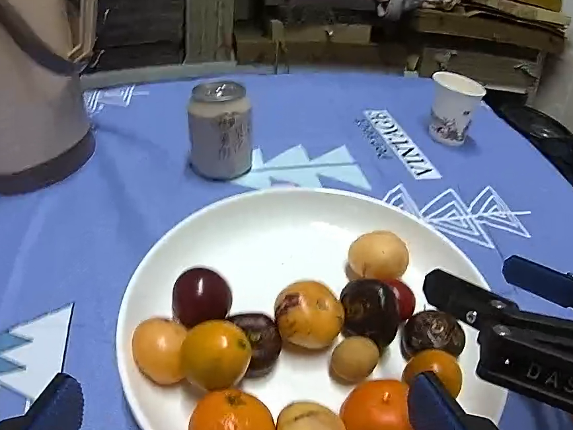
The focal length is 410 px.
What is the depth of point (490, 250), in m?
0.336
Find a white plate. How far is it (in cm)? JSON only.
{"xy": [271, 239], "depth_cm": 32.7}
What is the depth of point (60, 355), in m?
0.264
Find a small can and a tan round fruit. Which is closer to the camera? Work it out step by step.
Small can: pixel (220, 108), depth ≈ 35.8 cm
Tan round fruit: pixel (378, 254), depth ≈ 27.8 cm
Comparison: 27.8 < 35.8
Answer: tan round fruit
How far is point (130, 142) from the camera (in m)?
0.469
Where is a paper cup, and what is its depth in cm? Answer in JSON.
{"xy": [459, 96], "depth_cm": 42.2}
